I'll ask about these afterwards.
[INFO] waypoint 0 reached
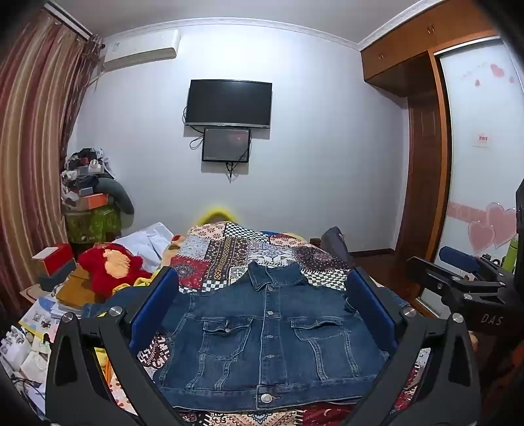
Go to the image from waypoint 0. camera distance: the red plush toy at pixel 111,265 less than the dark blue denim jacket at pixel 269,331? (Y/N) N.
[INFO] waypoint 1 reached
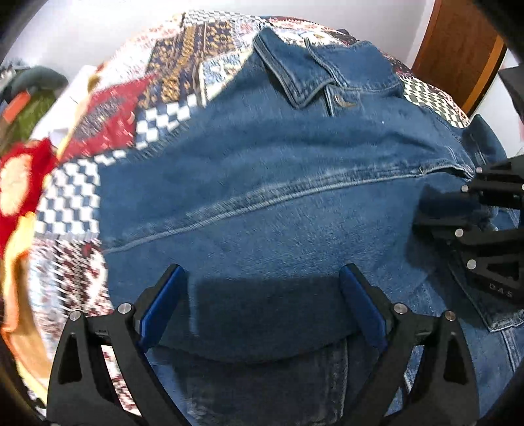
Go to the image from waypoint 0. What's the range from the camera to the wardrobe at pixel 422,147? Looking through the camera, the wardrobe at pixel 422,147 is about 1.67 metres away.
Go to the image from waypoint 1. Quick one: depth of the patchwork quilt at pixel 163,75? From the look of it, the patchwork quilt at pixel 163,75 is 0.24 metres from the camera.
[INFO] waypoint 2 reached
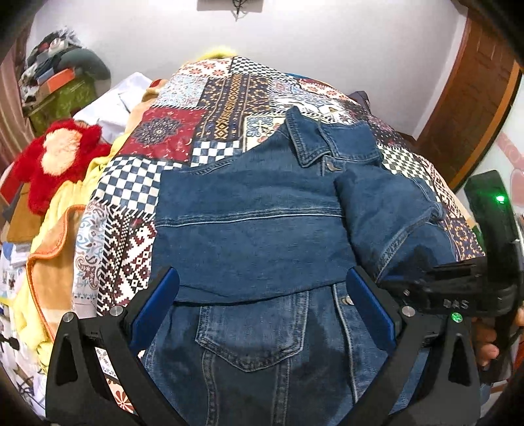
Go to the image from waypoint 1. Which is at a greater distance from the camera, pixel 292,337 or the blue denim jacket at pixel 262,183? Between pixel 292,337 and the blue denim jacket at pixel 262,183, the greater distance from the camera belongs to the blue denim jacket at pixel 262,183.
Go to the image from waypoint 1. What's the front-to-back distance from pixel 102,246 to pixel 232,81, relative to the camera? Pixel 232,81 is more remote from the camera than pixel 102,246 by 0.02 metres.
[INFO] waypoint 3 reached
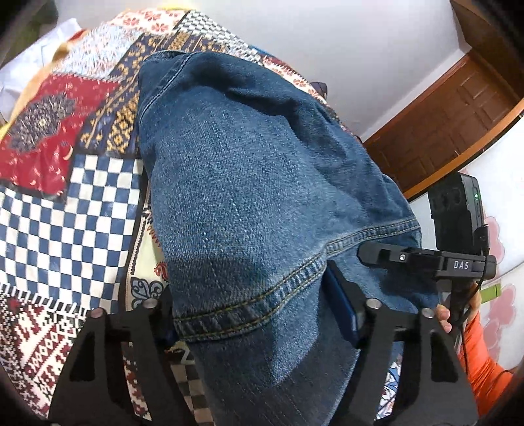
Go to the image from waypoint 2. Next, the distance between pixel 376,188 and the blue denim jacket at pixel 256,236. From pixel 376,188 to the blue denim jacket at pixel 256,236 it is 0.19 metres.
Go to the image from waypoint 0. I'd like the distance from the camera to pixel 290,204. The depth of pixel 290,204 is 1.91 metres.
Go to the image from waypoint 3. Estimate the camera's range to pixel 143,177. The distance between the camera and pixel 143,177 comes out to 0.17 metres.
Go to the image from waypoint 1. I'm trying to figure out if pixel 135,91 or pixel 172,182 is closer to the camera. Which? Of pixel 135,91 and pixel 172,182, the shallower in depth is pixel 172,182.
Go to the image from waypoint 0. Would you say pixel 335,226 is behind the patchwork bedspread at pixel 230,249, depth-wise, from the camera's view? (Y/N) Y.
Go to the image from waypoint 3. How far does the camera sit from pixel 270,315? The distance between the camera and pixel 270,315 comes out to 0.07 metres.
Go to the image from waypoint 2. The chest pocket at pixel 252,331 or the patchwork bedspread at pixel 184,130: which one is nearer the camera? Of the chest pocket at pixel 252,331 and the patchwork bedspread at pixel 184,130, nearest the camera position is the chest pocket.
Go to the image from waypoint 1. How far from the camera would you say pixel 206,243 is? From the look of it, pixel 206,243 is 0.13 metres from the camera.
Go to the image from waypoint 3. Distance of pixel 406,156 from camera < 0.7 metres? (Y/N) N.
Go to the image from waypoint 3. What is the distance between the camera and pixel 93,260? The camera is separated from pixel 93,260 by 0.11 metres.
